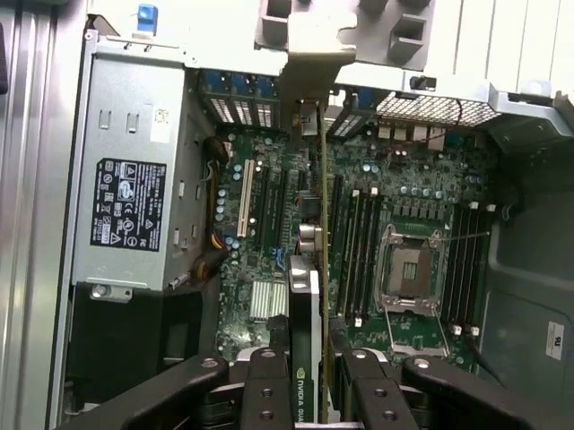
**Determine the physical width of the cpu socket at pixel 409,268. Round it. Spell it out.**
Eight centimetres.

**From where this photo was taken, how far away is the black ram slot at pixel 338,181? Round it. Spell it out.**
Forty centimetres.

